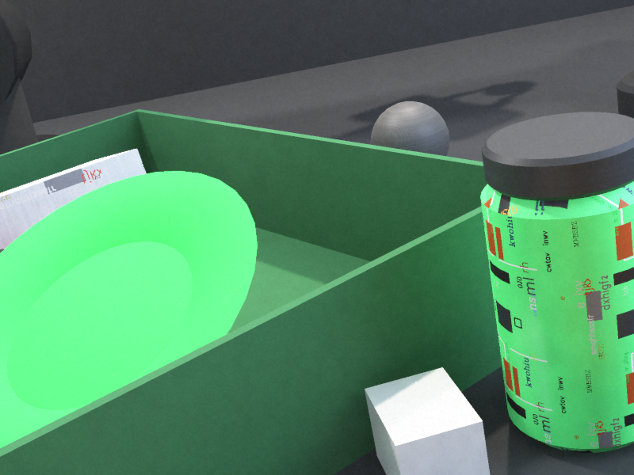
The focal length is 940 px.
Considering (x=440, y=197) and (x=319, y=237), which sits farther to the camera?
(x=319, y=237)

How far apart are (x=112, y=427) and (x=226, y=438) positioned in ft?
0.152

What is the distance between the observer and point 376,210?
0.534 m

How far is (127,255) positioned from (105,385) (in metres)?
0.079

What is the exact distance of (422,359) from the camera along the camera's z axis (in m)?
0.392

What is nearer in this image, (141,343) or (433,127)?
(141,343)

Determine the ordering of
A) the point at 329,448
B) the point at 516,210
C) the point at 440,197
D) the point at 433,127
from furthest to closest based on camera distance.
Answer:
the point at 433,127 > the point at 440,197 > the point at 329,448 > the point at 516,210

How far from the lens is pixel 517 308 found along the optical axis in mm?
341

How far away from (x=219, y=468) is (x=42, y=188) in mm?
270

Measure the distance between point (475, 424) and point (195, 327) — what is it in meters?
0.124

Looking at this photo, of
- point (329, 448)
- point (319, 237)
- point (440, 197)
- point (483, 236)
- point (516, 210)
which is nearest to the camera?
point (516, 210)

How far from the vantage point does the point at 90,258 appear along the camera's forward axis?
1.530 ft

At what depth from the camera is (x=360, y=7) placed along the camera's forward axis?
1.130 meters

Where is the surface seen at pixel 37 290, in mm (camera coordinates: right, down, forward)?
(-137, 26, 463)

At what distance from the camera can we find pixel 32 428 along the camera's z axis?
15.29 inches

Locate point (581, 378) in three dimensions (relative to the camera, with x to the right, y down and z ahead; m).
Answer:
(0.094, 0.051, 0.338)

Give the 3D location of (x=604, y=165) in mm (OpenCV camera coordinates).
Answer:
(95, -24, 311)

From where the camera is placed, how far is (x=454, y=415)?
33.9cm

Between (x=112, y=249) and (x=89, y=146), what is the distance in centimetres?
26.4

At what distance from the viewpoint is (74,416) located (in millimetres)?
299

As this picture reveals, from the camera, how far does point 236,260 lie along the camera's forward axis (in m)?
0.405

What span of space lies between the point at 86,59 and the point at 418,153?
737 millimetres

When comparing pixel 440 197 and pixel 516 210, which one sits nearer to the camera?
pixel 516 210
